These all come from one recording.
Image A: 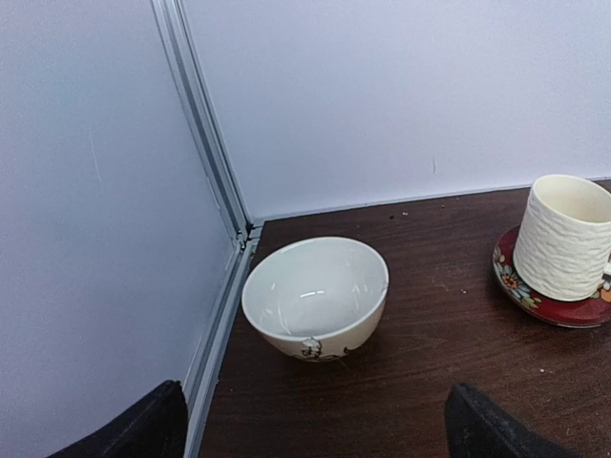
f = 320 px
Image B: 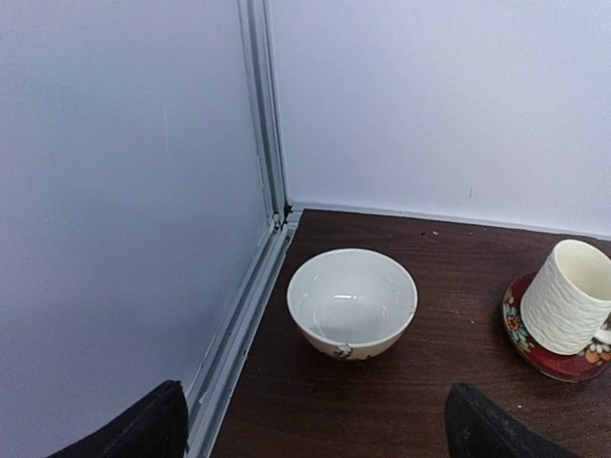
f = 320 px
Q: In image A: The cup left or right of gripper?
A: right
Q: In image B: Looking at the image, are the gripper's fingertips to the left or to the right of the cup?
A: left
